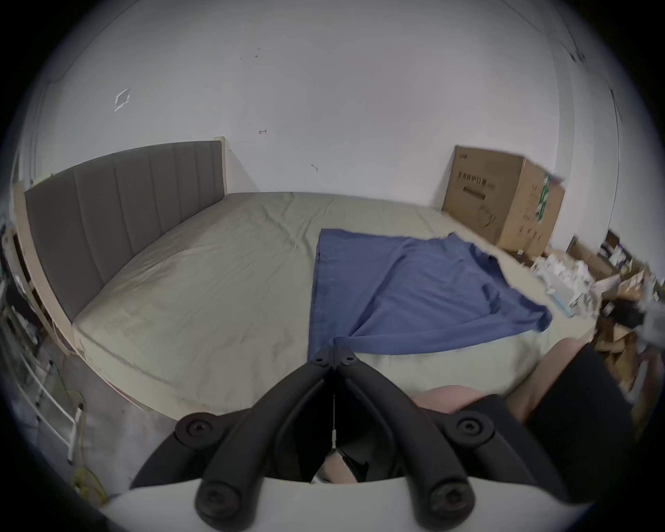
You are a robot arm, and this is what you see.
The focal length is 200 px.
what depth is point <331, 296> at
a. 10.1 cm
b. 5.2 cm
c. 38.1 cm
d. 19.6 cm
c. 38.1 cm
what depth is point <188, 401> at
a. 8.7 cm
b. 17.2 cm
b. 17.2 cm
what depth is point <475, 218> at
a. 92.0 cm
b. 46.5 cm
a. 92.0 cm
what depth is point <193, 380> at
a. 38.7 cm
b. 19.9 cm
b. 19.9 cm
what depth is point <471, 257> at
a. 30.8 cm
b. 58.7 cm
b. 58.7 cm
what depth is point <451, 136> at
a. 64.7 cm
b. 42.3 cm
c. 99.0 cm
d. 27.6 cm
c. 99.0 cm
